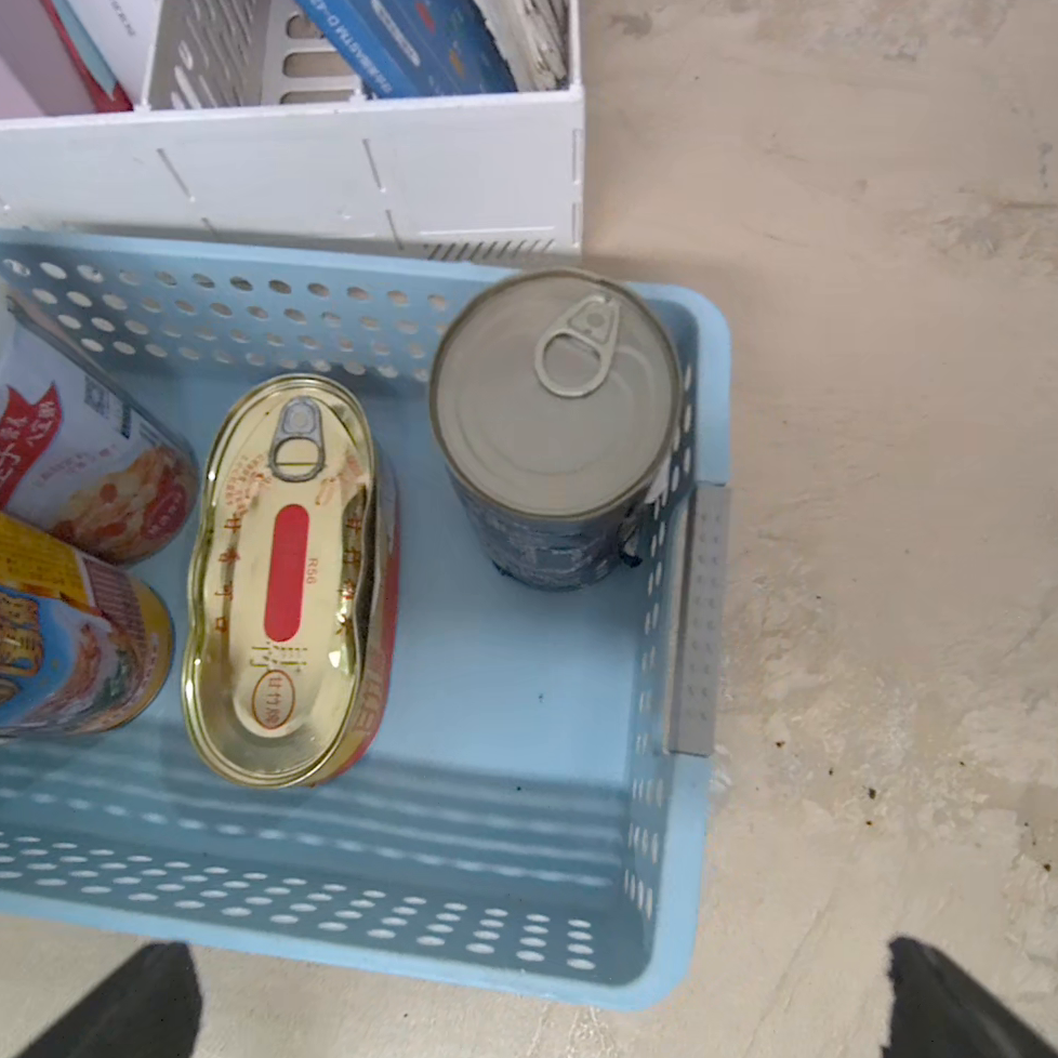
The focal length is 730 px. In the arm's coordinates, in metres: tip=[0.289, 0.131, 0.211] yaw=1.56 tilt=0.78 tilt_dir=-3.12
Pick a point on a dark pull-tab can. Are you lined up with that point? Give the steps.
Dark pull-tab can: pixel (555, 419)
Where the gripper would land, going straight down: (555, 890)
Offset right in the image: about 0.001 m
Offset up in the image: about 0.128 m
Image right, in the arm's axes = (cos(yaw), sin(yaw)) = (cos(1.56), sin(1.56)) = (0.011, 1.000)
Image up, in the arm's axes = (-sin(yaw), cos(yaw)) = (-1.000, 0.011)
Move = offset right * image right + offset up * image up = 0.001 * (0.011, 1.000) + 0.128 * (-1.000, 0.011) = (-0.128, 0.002) m
New position = tip + move = (0.289, 0.131) + (-0.128, 0.002) = (0.161, 0.133) m
Distance to move = sqrt((-0.128)^2 + 0.002^2) = 0.128 m
Lined up (within 0.02 m)? 0.128 >= 0.02, so no
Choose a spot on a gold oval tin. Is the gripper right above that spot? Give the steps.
Gold oval tin: pixel (292, 583)
Where the gripper would land, going straight down: (555, 890)
Offset right in the image: about -0.099 m
Offset up in the image: about 0.102 m
Image right, in the arm's axes = (cos(yaw), sin(yaw)) = (cos(1.56), sin(1.56)) = (0.011, 1.000)
Image up, in the arm's axes = (-sin(yaw), cos(yaw)) = (-1.000, 0.011)
Move = offset right * image right + offset up * image up = -0.099 * (0.011, 1.000) + 0.102 * (-1.000, 0.011) = (-0.103, -0.098) m
New position = tip + move = (0.289, 0.131) + (-0.103, -0.098) = (0.186, 0.033) m
Distance to move = sqrt((-0.103)^2 + (-0.098)^2) = 0.142 m
Lined up (within 0.02 m)? 0.142 >= 0.02, so no
